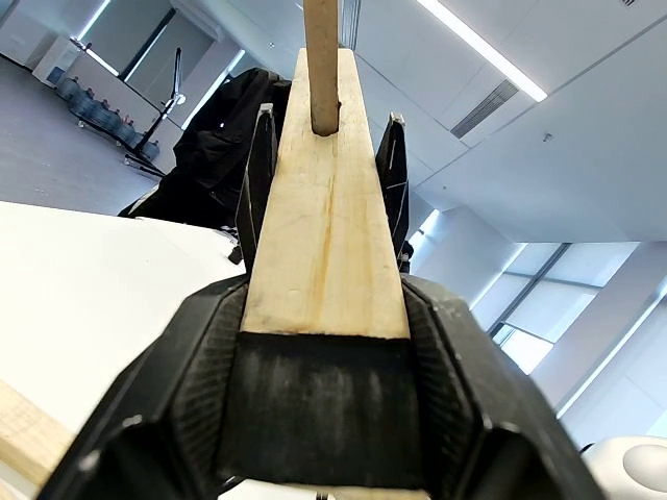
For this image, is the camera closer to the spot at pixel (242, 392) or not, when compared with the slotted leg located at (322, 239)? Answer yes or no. Yes.
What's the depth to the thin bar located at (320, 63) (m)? 0.116 meters.
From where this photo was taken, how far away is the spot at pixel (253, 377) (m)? 0.069 meters.
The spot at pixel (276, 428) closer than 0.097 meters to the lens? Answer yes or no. Yes.
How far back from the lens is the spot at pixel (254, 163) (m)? 0.117 meters.
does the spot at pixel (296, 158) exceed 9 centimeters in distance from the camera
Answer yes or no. Yes.
